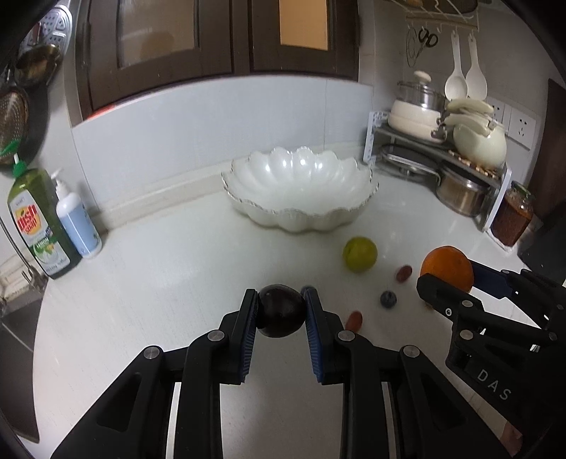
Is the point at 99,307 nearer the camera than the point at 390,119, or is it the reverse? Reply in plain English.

The point at 99,307 is the nearer one.

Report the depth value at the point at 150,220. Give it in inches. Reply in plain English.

About 15.8 inches.

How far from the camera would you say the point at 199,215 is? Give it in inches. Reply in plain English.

Close to 16.0 inches.

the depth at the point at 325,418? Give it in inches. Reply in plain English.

It's about 6.0 inches away.

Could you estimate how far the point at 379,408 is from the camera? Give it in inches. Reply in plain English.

It's roughly 1.6 inches from the lens.

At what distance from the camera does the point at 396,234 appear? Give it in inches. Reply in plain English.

13.9 inches from the camera.

